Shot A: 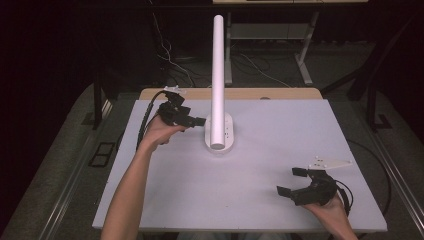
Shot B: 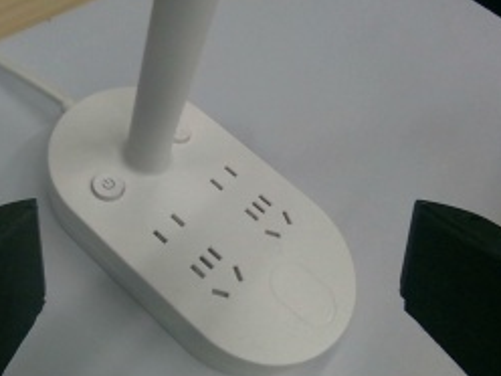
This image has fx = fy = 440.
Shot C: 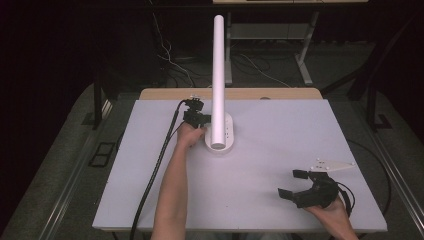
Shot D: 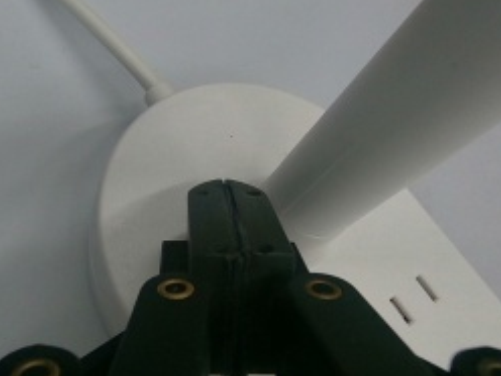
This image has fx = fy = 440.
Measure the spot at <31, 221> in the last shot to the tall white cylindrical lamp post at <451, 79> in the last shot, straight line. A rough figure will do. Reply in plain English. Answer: From the spot at <31, 221> in the last shot to the tall white cylindrical lamp post at <451, 79> in the last shot it is 4 inches.
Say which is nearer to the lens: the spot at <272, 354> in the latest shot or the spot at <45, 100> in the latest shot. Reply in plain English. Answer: Comparing how far the spot at <272, 354> in the latest shot and the spot at <45, 100> in the latest shot are from the camera, the nearer is the spot at <272, 354> in the latest shot.
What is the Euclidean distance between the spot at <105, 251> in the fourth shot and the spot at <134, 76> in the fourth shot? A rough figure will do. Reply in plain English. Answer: The spot at <134, 76> in the fourth shot lies at a distance from the spot at <105, 251> in the fourth shot of about 3 inches.
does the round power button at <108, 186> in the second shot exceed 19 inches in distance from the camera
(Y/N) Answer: N
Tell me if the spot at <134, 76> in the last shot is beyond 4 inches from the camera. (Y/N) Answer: Y
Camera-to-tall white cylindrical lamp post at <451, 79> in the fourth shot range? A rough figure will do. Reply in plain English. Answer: Measured from the camera, the tall white cylindrical lamp post at <451, 79> in the fourth shot is 3 inches away.
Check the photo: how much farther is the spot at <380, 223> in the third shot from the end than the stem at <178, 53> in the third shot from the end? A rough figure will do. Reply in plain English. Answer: The depth offset of the spot at <380, 223> in the third shot from the end relative to the stem at <178, 53> in the third shot from the end is 6 inches.
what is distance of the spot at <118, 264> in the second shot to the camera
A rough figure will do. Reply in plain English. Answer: Measured from the camera, the spot at <118, 264> in the second shot is 8 inches away.
